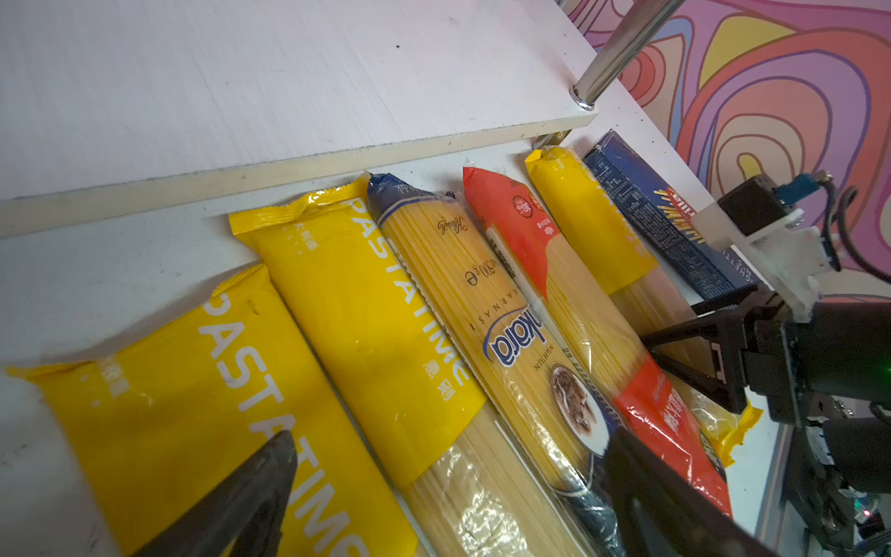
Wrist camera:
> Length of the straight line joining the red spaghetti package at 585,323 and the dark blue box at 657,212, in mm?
211 millimetres.
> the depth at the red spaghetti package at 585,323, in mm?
228 millimetres.
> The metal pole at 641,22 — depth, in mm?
251 millimetres.
